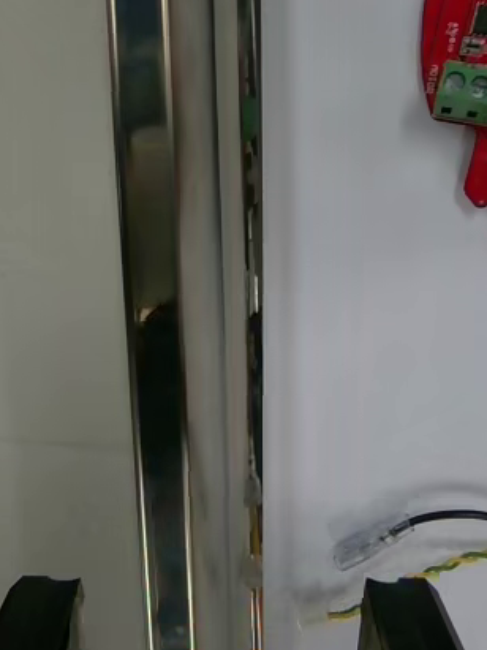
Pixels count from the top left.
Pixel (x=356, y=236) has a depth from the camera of 5.6 inches.
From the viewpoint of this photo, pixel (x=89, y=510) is 6.9 inches away.
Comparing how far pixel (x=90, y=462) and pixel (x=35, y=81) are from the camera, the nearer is pixel (x=35, y=81).
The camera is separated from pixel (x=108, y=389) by 6.5 inches.
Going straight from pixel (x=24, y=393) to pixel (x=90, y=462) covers 1.0 inches.
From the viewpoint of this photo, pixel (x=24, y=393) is 6.6 inches away.
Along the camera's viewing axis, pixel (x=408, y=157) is 5.4 inches out.
